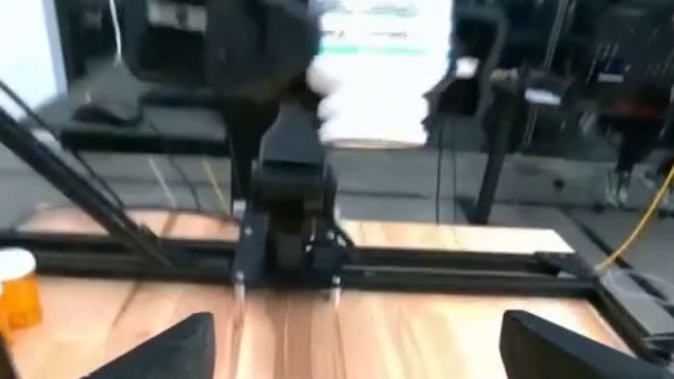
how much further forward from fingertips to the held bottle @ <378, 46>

About 5 in, forward only.

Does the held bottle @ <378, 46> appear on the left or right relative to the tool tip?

I'd say right.

